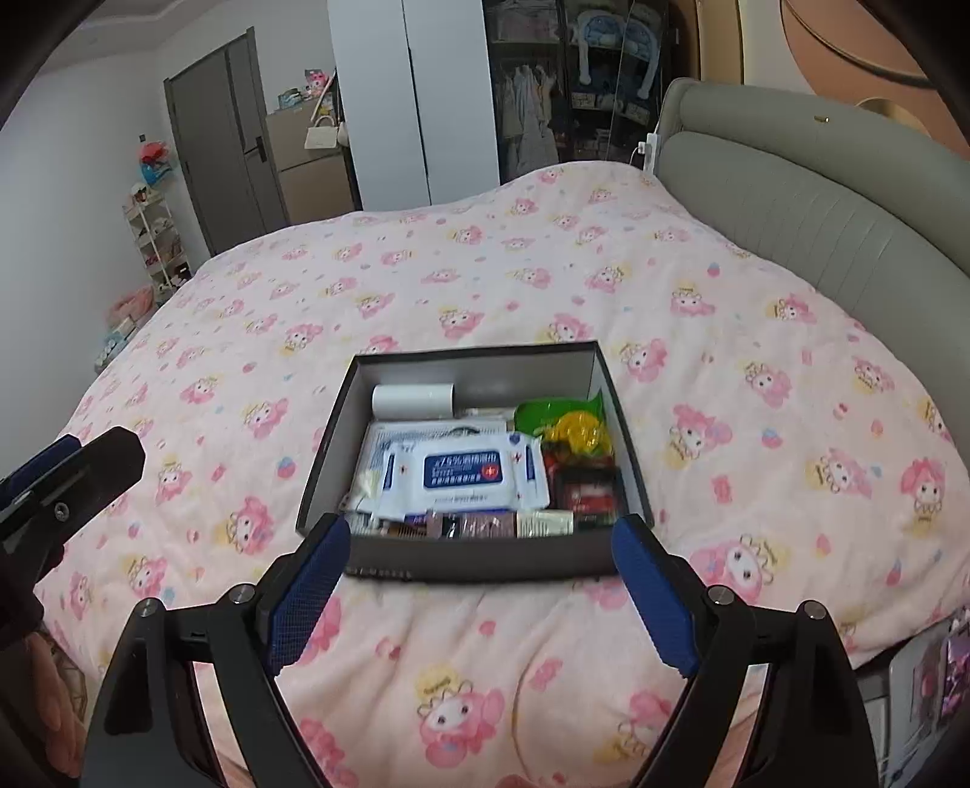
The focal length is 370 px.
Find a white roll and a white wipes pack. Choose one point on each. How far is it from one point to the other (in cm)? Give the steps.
White roll: at (414, 400), depth: about 44.4 cm
White wipes pack: at (464, 471), depth: about 35.7 cm
Gap across the image: about 9.6 cm
Depth gap = 44.4 - 35.7 = 8.7 cm
Distance = sqrt(gap across the image^2 + depth gap^2) = sqrt(9.6^2 + 8.7^2) = 13.0 cm
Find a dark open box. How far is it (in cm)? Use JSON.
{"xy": [479, 561], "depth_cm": 30.0}
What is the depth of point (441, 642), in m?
0.295
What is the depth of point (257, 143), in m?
1.738
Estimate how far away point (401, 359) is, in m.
0.442
